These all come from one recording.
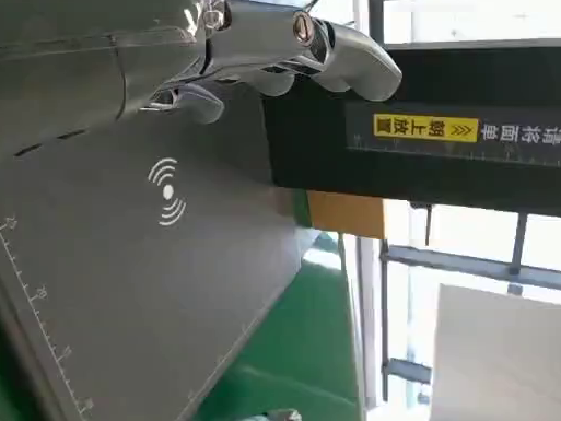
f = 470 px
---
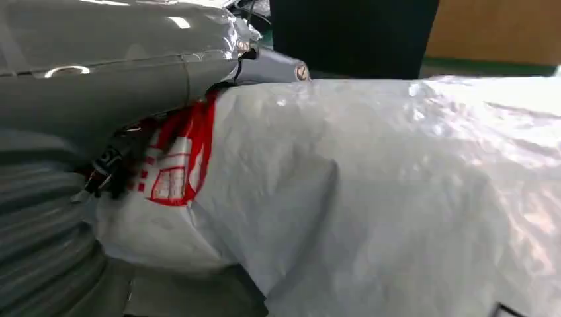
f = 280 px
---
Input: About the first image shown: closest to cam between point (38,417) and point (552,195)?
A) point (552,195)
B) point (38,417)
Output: B
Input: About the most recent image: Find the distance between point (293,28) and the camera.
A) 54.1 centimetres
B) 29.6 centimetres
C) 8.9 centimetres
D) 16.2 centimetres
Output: B
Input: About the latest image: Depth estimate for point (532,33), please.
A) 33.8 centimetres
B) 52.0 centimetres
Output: A
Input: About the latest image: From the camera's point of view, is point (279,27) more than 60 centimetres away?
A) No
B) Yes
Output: A
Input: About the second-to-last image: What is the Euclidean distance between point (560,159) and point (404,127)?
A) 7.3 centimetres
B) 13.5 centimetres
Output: B
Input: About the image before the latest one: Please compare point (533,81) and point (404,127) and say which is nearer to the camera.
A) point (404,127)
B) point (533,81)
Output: B
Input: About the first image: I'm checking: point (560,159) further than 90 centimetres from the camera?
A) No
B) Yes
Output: A
